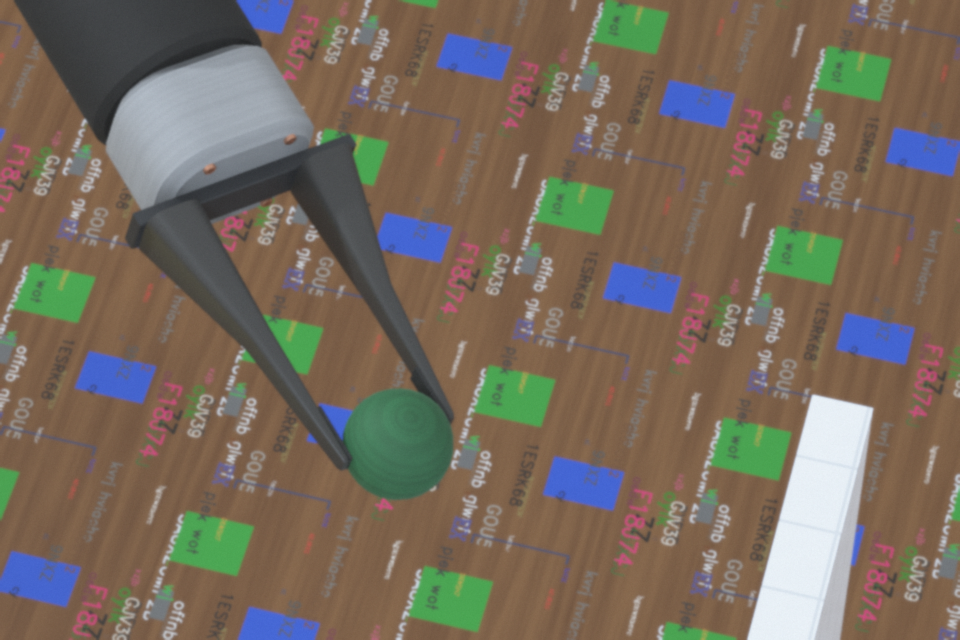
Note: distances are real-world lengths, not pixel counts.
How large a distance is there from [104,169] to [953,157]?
57.7cm

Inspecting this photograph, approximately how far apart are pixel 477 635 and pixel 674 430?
7.84 inches

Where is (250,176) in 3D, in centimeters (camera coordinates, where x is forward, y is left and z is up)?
(147.5, 8.3, 5.2)

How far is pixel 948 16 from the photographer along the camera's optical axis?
9.270 feet

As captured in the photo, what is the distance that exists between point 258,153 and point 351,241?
0.046m

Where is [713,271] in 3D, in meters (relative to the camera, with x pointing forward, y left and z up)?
(2.705, -0.156, 0.032)

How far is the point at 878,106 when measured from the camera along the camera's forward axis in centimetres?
278.2

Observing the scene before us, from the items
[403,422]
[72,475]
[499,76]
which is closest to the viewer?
[403,422]

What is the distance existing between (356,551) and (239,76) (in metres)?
1.137

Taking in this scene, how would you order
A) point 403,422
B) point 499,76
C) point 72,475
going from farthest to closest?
1. point 499,76
2. point 72,475
3. point 403,422

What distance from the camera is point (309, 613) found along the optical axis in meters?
2.559

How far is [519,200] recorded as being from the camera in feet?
8.984

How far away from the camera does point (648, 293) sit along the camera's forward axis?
106.12 inches

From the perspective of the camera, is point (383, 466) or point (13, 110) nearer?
point (383, 466)

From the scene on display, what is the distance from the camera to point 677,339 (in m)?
2.675

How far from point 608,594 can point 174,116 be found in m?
1.151

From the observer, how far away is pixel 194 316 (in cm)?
268.6

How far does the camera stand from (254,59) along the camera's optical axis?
4.852 ft

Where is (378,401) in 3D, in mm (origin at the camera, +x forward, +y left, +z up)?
(1431, 36, -29)

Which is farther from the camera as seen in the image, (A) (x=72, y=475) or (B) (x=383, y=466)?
(A) (x=72, y=475)

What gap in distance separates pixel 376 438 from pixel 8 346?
4.199ft

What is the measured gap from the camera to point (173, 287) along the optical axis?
269.9 cm
